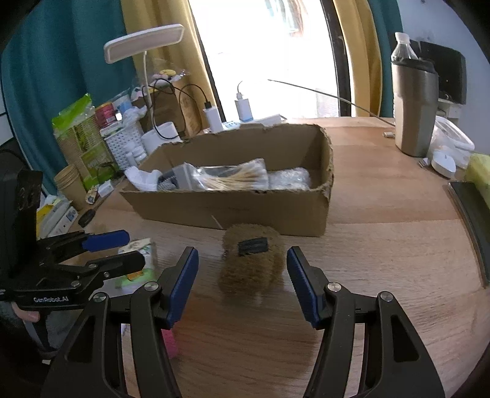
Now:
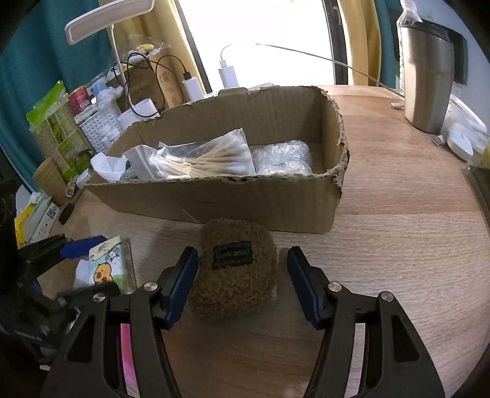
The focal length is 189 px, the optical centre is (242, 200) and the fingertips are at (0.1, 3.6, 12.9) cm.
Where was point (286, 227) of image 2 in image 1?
[291, 230]
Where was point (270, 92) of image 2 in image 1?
[281, 129]
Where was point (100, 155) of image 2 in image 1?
[134, 169]
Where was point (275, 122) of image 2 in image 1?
[284, 153]
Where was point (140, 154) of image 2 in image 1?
[185, 170]
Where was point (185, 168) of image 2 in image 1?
[219, 184]
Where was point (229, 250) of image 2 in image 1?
[251, 243]
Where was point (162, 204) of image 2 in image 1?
[195, 211]
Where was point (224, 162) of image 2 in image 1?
[247, 181]
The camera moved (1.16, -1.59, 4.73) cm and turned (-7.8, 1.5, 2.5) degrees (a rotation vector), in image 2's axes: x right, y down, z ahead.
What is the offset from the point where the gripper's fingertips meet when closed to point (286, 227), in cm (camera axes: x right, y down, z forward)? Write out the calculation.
Match in image 1: (291, 230)
Lens distortion: small
Without the rotation = (291, 230) rotated by (7.8, -1.5, -2.5) degrees = (286, 202)
Shift in y = 202 - 227 = -25 px
Pixels from centre = 202 - 200 = 2 px
Depth = (focal length * move down - pixels from centre * move ahead) / shift = (189 * (-1.59) - 2 * 4.73) / (-25) = (-300.51 - 9.46) / (-25) = -309.97 / (-25) = 12.4 cm
Right of the camera = (x - centre x) * depth / focal length = (286 - 242) * 12.4 / 189 = 2.9 cm
Down from the camera = (y - centre y) * depth / focal length = (227 - 200) * 12.4 / 189 = 1.8 cm
Offset = (right, down, depth) - fingertips = (2.9, 1.8, 12.4) - (0.1, 3.6, 12.9) = (2.8, -1.8, -0.5) cm
Between the fingers? no
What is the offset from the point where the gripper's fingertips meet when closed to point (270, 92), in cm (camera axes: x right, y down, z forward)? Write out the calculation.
Match in image 1: (281, 129)
Lens distortion: too large to triangulate
Depth by eye ≈ 16.7 cm
Right of the camera ≈ 2.9 cm
Down from the camera ≈ -10.9 cm
Offset = (right, down, depth) - fingertips = (2.9, -10.9, 16.7) - (0.1, 3.6, 12.9) = (2.8, -14.5, 3.8) cm
Between the fingers? no
